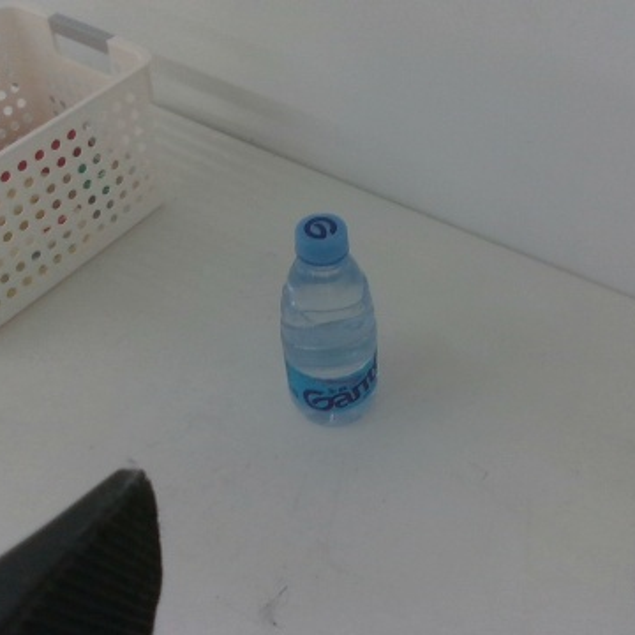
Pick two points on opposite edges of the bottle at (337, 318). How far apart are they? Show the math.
True size ~ 5.9 cm
Edges: (282, 322), (373, 316)
Apparent size = sqrt((373 - 282)**2 + (322 - 316)**2) = 91 px
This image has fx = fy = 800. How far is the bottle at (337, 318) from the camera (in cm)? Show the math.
Distance = focal length * true size / apparent size = 800 * 5.9 / 91 = 51.9 cm
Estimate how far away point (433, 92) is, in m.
0.641
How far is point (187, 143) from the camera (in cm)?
81.8
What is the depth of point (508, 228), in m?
0.691
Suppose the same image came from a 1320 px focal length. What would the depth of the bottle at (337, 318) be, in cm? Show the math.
Distance = focal length * true size / apparent size = 1320 * 5.9 / 91 = 85.6 cm
